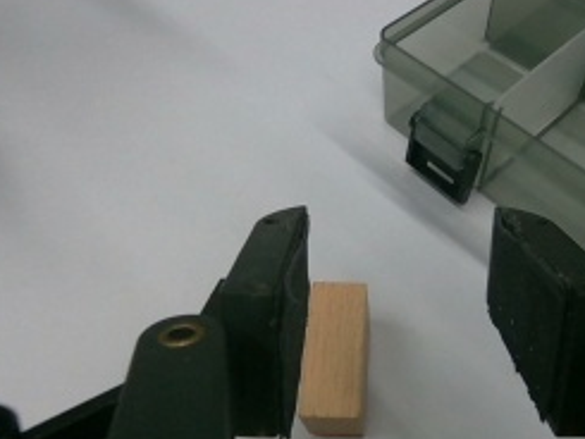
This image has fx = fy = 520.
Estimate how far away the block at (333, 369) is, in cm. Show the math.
Physical size ≈ 3.9 cm
Endpoints: (330, 435), (337, 283)
Apparent size = √((337 − 330)² + (435 − 283)²) = 152 px
Distance from the camera = focal length × physical size ÷ apparent size = 520 × 3.9 ÷ 152 = 13.3 cm
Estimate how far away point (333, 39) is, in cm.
23.7
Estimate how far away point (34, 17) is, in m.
0.255
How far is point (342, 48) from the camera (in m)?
0.233
